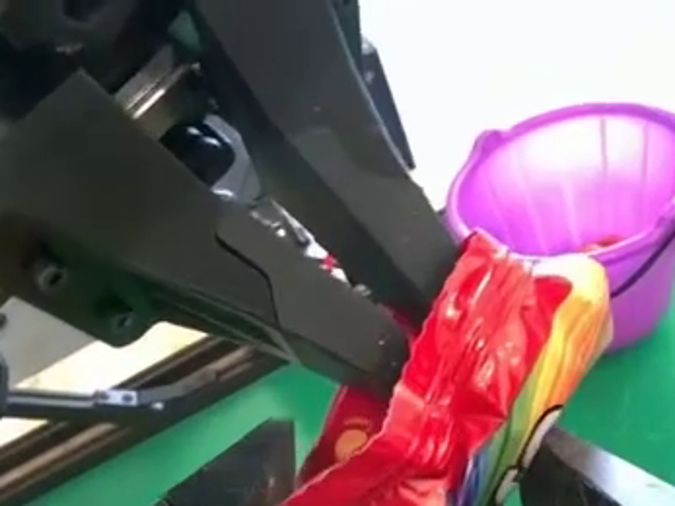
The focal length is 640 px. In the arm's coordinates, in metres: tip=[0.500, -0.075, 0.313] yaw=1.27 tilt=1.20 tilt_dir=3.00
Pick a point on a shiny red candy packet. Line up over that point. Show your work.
Shiny red candy packet: at (419, 456)
Spot straight below the gripper: (424, 453)
Offset right in the image ≈ 0.006 m
Offset up in the image ≈ -0.018 m
Image right, in the arm's axes = (cos(yaw), sin(yaw)) = (cos(1.27), sin(1.27)) = (0.296, 0.955)
Image up, in the arm's axes = (-sin(yaw), cos(yaw)) = (-0.955, 0.296)
Move = offset right * image right + offset up * image up = 0.006 * (0.296, 0.955) + (-0.018) * (-0.955, 0.296) = (0.019, 0.000) m
New position = tip + move = (0.500, -0.075) + (0.019, 0.000) = (0.519, -0.075) m
Length of the move = sqrt(0.019^2 + 0.000^2) = 0.019 m
Already lined up (within 0.02 m)? 0.019 < 0.02, so yes
